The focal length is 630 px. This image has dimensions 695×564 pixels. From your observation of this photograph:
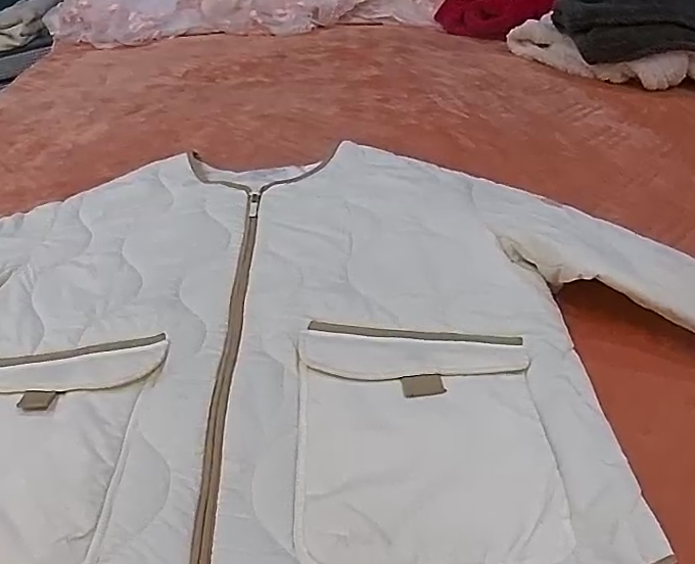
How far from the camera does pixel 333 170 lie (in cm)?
67.1

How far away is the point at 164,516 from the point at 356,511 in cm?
10.9

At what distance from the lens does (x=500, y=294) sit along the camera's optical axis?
0.486 m

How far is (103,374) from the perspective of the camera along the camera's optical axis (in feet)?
1.378

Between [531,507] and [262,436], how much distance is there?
167 millimetres

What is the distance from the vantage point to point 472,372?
0.414m

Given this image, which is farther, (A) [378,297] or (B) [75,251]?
(B) [75,251]

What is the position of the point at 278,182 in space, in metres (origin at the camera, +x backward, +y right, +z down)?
(-0.668, -0.073, -0.108)

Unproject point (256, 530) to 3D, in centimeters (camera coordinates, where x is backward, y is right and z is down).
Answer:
(-31.9, -5.0, 13.3)

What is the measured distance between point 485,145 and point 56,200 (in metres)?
0.545

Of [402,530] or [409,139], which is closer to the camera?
[402,530]

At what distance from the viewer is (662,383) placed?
1.403 ft

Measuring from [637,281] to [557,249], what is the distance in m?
0.074

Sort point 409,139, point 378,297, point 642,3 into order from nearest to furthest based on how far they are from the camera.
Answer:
point 378,297, point 409,139, point 642,3

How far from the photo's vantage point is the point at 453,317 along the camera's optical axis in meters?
0.462

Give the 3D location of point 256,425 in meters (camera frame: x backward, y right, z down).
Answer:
(-0.383, -0.057, 0.088)

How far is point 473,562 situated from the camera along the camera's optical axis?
296 millimetres

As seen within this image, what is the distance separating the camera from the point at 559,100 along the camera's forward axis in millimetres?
969

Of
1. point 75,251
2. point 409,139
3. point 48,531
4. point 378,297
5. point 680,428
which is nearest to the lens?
point 48,531

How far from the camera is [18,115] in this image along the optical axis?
1047 mm

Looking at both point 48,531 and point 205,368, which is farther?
point 205,368

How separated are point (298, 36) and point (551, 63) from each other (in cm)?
53.8

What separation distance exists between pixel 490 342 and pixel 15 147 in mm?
830
